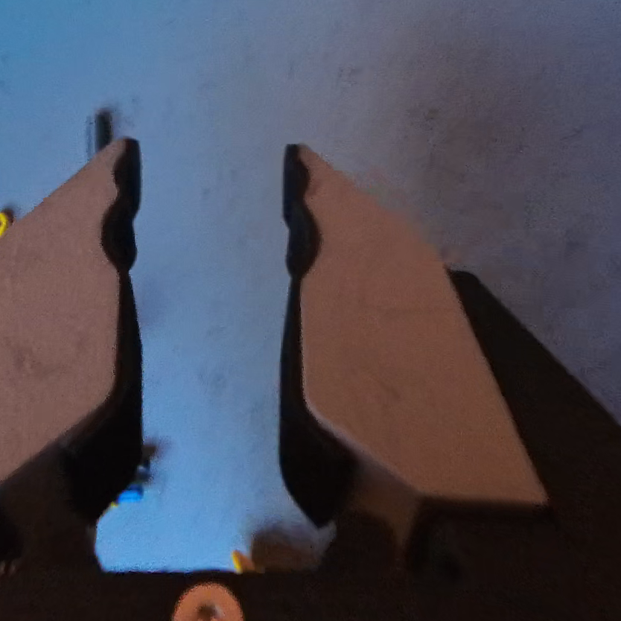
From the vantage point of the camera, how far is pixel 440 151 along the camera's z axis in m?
0.194

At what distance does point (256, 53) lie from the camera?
19.7cm

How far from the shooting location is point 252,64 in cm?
19.7

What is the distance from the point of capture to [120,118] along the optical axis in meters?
0.199

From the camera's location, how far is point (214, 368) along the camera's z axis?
0.645 feet

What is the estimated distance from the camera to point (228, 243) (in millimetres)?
197

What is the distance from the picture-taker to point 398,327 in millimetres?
88

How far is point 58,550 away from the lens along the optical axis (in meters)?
0.060

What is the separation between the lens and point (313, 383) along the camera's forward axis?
0.079 m
